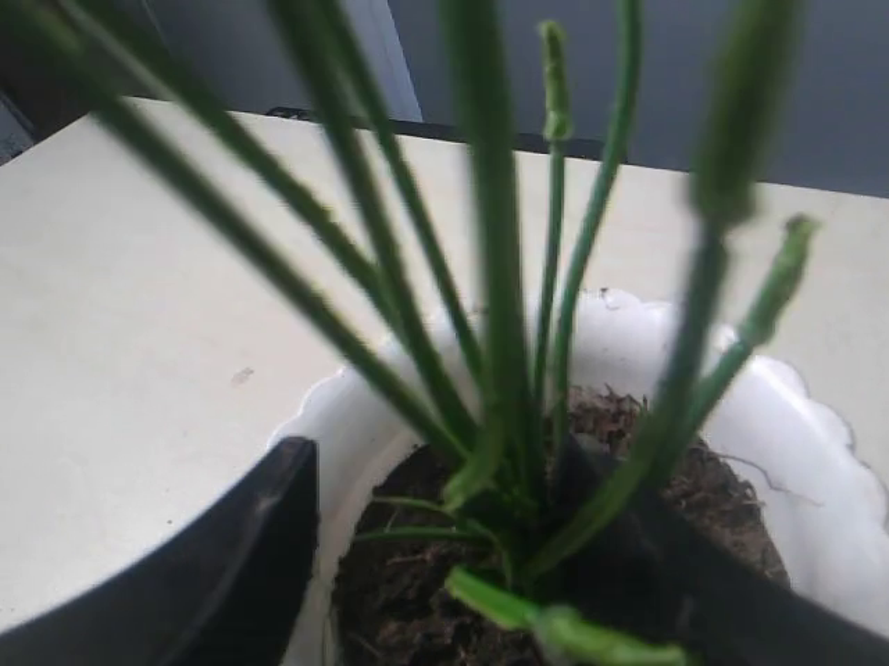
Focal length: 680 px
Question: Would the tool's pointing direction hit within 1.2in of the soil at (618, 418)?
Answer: no

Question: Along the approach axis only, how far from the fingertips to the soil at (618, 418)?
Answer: roughly 4.0cm

